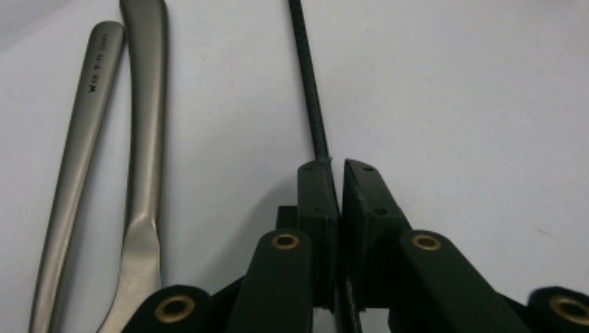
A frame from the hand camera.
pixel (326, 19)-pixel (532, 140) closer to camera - Pixel (532, 140).
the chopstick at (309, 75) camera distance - 13.6 cm.
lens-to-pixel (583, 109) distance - 13.6 cm.
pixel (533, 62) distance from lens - 14.6 cm.
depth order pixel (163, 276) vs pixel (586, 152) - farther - Pixel (586, 152).
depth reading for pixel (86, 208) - 10.8 cm.
